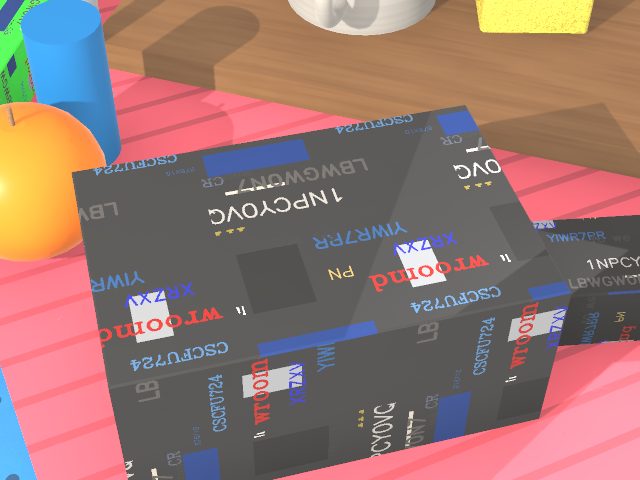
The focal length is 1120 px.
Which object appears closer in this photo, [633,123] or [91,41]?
[91,41]

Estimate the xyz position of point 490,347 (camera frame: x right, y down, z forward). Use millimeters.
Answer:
(67, 42, 436)

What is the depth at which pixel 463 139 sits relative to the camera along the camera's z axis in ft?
1.590

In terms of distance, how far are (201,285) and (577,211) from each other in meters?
0.235

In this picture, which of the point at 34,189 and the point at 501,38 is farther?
the point at 501,38

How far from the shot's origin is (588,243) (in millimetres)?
510

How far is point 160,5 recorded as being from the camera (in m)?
0.668

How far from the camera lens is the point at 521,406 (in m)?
0.474

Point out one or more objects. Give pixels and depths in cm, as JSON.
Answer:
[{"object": "box", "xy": [316, 298], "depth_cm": 42.1}]

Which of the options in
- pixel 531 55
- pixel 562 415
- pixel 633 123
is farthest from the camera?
pixel 531 55

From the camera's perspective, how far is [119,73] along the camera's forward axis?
65.1cm

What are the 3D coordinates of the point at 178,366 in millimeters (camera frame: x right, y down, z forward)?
(-50, 45, 398)

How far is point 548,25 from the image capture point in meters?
0.645

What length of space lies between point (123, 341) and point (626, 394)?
228mm

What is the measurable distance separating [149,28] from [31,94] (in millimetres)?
79

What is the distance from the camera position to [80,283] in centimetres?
53.8

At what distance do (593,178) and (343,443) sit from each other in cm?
22.4

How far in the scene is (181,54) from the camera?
635 millimetres
